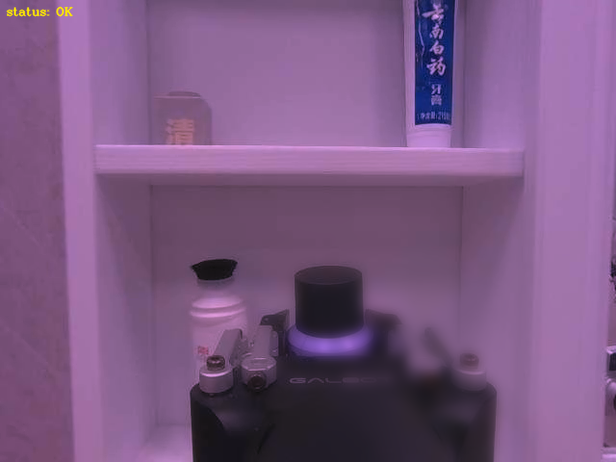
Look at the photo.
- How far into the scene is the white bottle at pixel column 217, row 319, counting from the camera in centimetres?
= 25.7
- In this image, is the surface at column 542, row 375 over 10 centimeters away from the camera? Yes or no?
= yes
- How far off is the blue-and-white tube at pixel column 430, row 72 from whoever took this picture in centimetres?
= 27.6
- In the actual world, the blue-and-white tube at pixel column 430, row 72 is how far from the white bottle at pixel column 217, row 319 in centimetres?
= 23.2
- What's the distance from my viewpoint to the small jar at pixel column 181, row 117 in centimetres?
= 25.8
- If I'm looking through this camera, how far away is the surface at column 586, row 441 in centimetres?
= 22.8
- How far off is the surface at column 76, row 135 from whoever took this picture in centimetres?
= 21.7
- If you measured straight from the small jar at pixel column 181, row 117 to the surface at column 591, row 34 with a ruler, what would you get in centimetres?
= 25.4
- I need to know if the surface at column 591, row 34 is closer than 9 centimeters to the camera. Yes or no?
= no
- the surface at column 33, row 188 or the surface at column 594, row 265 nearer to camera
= surface at column 594, row 265
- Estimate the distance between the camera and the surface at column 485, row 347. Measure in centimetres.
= 28.6
